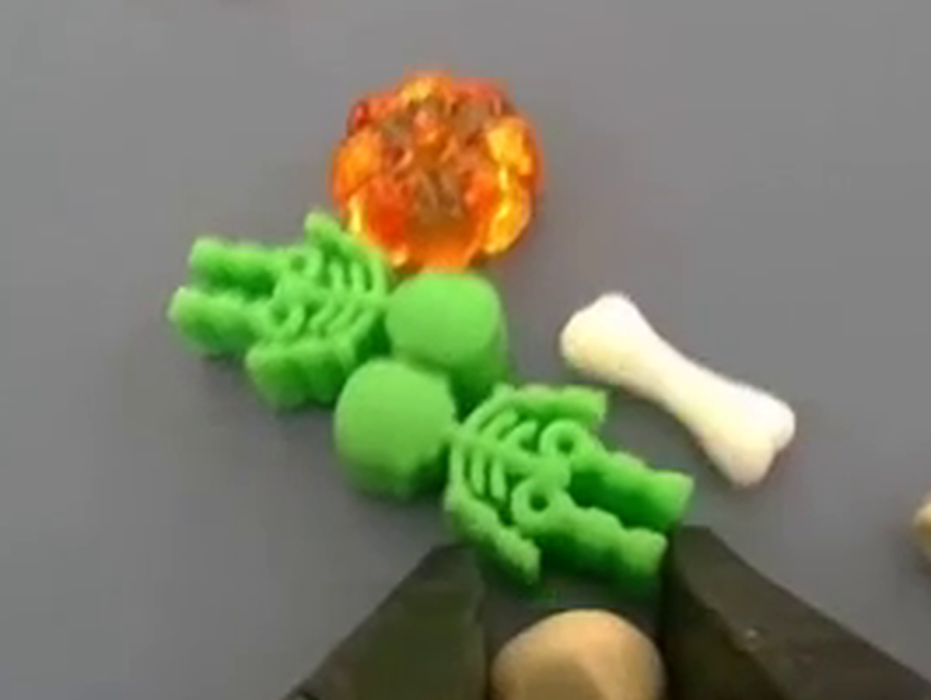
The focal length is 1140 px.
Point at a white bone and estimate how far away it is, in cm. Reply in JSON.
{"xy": [617, 351], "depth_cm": 11.2}
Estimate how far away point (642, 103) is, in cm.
13.1
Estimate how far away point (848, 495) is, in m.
0.109
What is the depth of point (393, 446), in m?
0.106
